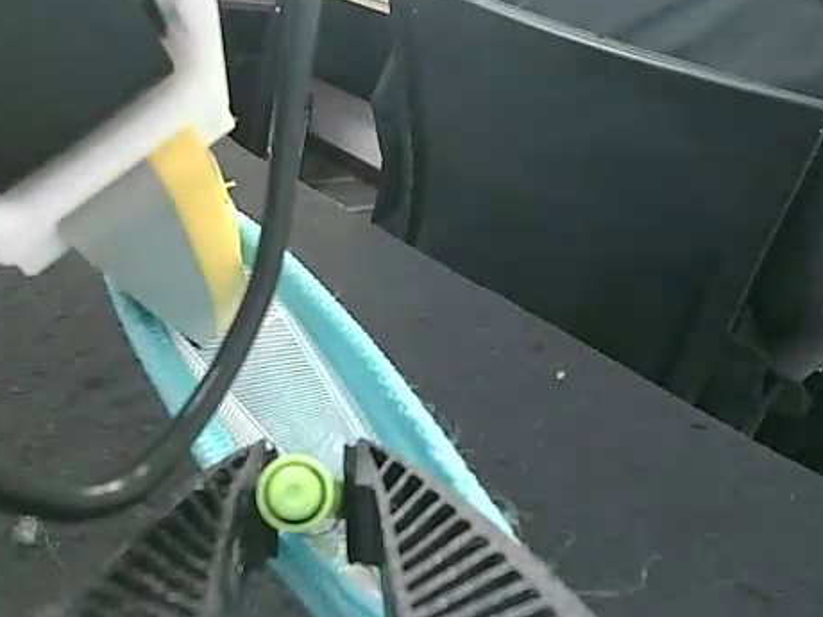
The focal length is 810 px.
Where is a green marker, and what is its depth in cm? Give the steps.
Pixel: (297, 492)
Edges: (256, 493), (339, 493)
Apparent size = 339 − 256 = 83 px
Actual size ≈ 1.3 cm
Depth = focal length × actual size / apparent size = 810 × 1.3 / 83 = 12.7 cm
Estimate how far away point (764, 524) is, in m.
0.401
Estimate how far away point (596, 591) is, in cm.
33.8
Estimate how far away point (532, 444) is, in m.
0.419
